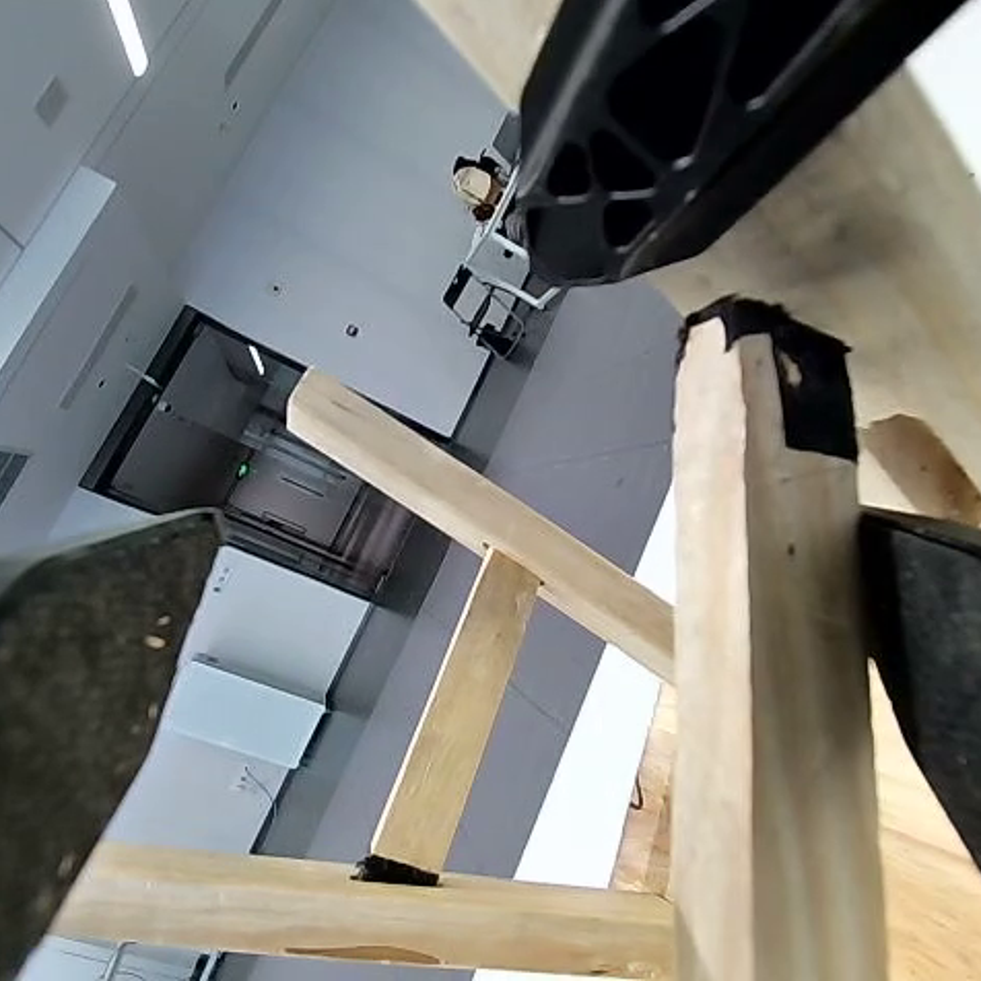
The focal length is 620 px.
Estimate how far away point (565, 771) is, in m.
0.459
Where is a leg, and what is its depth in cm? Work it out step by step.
Pixel: (755, 670)
Edges: (676, 647), (860, 636)
Size in pixels = √((860 − 676)² + (647 − 636)²) = 184 px
True size ≈ 2.2 cm
Distance = focal length × true size ÷ size in pixels = 620 × 2.2 ÷ 184 = 7.4 cm
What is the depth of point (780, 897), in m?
0.065
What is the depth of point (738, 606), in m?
0.071
